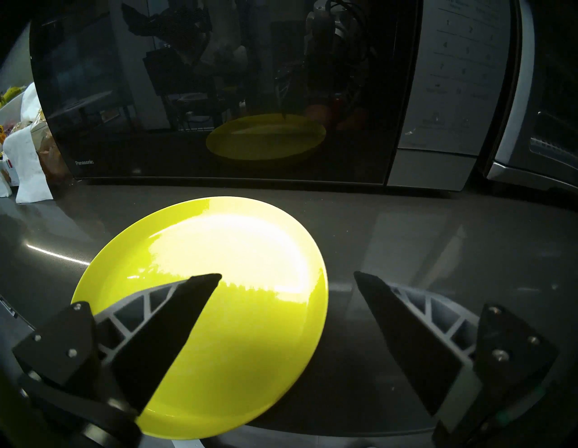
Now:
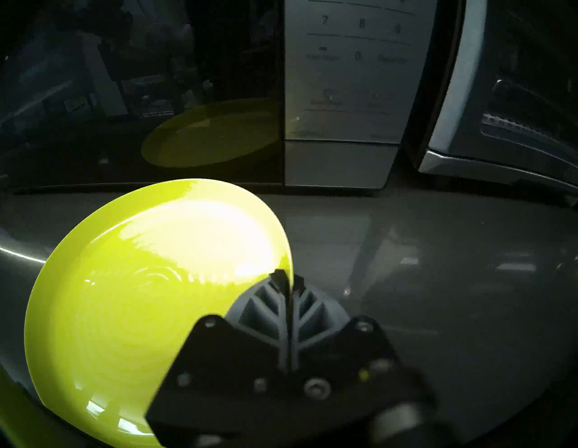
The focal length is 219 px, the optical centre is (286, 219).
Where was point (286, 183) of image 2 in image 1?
[388, 184]
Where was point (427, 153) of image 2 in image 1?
[494, 164]
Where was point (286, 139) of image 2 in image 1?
[398, 148]
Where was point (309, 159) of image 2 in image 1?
[411, 164]
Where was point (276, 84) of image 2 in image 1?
[401, 107]
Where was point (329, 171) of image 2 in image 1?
[424, 174]
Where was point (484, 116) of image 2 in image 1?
[531, 137]
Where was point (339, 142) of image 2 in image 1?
[436, 152]
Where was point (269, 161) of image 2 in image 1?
[379, 164]
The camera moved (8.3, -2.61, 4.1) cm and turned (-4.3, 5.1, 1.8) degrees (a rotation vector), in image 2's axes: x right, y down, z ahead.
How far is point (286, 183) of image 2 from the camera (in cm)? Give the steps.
Match in image 1: (388, 184)
Lens distortion: small
Without the rotation = (388, 184) rotated by (4.3, -5.1, -1.8) degrees = (365, 166)
Disparity in x = 365 − 286 = 79 px
Pixels from centre = 365 − 286 = 79 px
Depth = (focal length × move right − pixels from centre × move ahead) / disparity = (219 × 8.3 − 79 × 4.1) / 79 = (1817.7 − 323.9) / 79 = 1493.8 / 79 = 18.9 cm
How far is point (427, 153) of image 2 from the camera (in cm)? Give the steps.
Match in image 1: (494, 164)
Lens distortion: too large to triangulate
Depth by eye ≈ 16.3 cm
